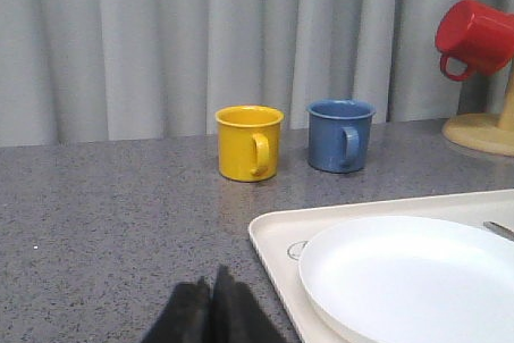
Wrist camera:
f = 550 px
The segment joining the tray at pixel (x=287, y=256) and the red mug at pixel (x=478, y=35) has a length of 38.7cm.
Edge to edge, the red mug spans 9.7cm.
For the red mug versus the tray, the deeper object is the red mug.
